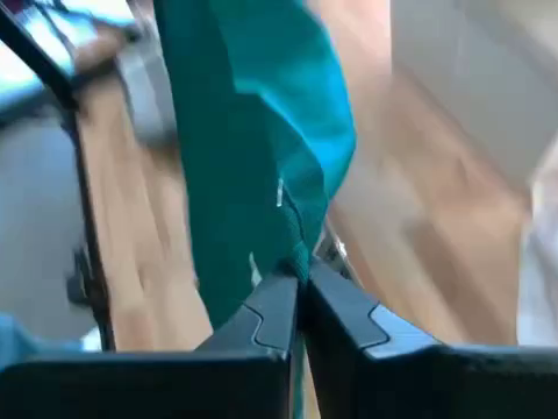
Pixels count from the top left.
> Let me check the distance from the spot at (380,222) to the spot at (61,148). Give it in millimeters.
581 millimeters
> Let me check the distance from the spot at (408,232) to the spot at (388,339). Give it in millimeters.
454 millimeters
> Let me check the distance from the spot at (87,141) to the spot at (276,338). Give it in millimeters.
713 millimeters
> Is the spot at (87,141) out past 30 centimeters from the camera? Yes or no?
Yes
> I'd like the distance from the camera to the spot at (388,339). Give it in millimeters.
61 millimeters
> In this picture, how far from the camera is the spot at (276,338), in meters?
0.061 meters
